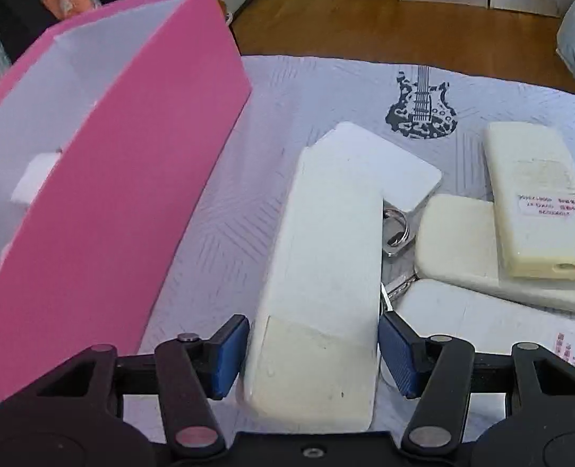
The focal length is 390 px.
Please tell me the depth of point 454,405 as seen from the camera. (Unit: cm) 6.4 centimetres
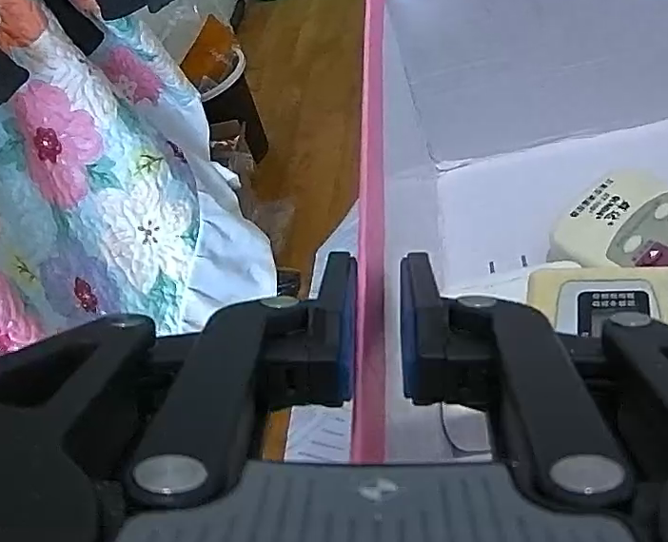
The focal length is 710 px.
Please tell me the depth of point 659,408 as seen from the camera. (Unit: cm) 7.3 centimetres
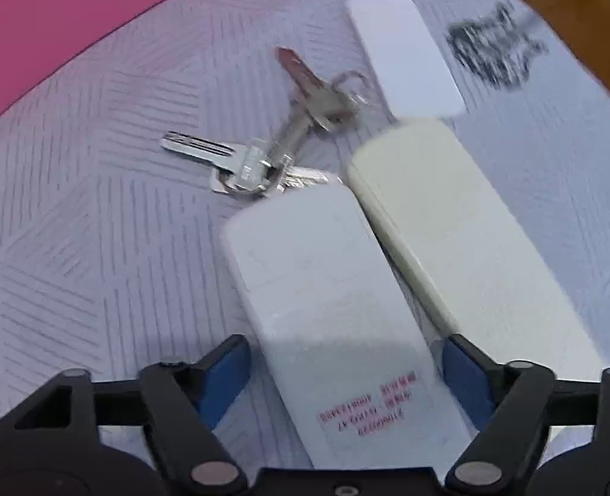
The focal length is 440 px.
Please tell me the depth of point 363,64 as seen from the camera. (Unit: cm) 22.6 centimetres
